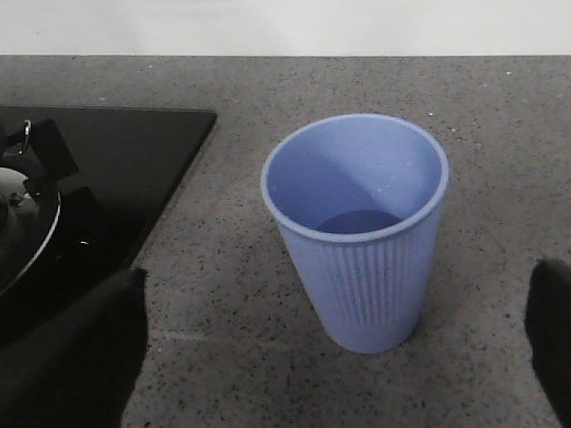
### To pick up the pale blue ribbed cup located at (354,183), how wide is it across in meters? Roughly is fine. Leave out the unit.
0.07

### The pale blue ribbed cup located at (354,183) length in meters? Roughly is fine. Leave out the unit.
0.11

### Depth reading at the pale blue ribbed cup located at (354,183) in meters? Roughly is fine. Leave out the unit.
0.28

